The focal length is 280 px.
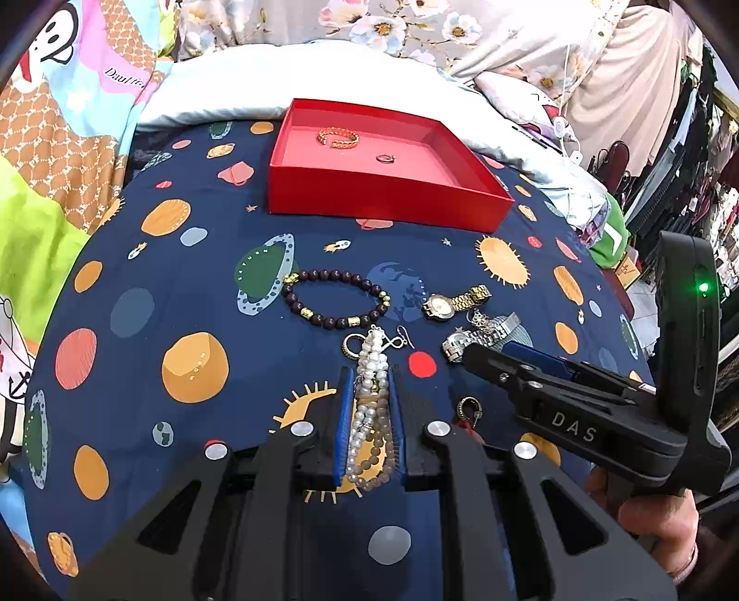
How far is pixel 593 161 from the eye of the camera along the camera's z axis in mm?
858

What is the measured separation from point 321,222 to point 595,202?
2.690ft

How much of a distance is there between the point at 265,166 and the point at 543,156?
70.2 centimetres

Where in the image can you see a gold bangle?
(337,137)

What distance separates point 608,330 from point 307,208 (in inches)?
14.59

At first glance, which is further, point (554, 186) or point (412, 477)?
point (554, 186)

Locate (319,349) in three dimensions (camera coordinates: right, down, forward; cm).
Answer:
(-3.1, 3.0, 17.4)

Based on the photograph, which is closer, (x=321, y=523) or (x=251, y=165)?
(x=321, y=523)

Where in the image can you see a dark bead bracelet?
(335, 298)

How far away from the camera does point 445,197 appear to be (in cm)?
24.7

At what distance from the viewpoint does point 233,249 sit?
8.02 inches

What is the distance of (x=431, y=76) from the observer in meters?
0.864

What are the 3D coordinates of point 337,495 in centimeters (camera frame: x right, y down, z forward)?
(-1.7, 10.3, 12.4)

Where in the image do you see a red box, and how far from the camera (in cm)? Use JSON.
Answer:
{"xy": [370, 185], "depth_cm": 22.6}

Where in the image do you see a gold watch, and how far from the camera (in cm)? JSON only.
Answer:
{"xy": [451, 303], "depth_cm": 21.6}

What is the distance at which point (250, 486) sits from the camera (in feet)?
0.193

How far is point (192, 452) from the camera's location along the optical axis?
116mm

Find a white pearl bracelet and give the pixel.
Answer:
(370, 407)

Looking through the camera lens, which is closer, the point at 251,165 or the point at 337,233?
the point at 337,233

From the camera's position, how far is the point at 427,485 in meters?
0.062

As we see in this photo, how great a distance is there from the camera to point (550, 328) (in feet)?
0.769

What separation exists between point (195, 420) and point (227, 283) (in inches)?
3.86

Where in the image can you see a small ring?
(384,158)
